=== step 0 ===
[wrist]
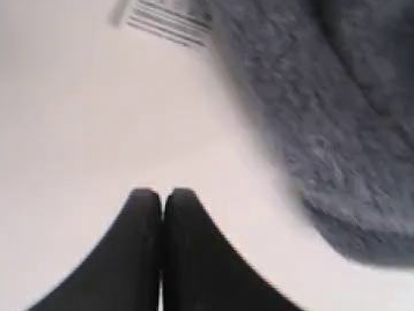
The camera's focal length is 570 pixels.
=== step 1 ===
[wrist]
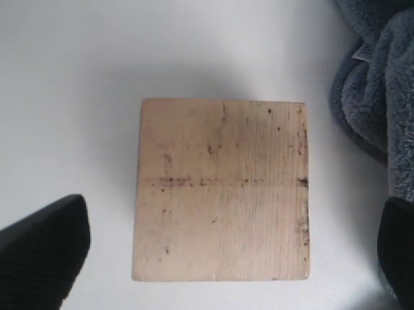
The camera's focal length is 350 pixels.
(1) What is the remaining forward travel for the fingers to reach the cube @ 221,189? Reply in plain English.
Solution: Roughly 3.9 centimeters ahead of the tips.
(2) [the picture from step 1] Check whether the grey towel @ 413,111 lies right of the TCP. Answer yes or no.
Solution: Yes
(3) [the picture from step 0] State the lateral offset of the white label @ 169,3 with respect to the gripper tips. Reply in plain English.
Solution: Maybe 0.4 centimeters right.
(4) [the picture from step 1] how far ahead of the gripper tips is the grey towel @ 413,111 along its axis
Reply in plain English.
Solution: Looks like 6.4 centimeters.
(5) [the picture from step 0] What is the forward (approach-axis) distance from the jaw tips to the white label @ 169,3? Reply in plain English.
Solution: Roughly 8.1 centimeters.
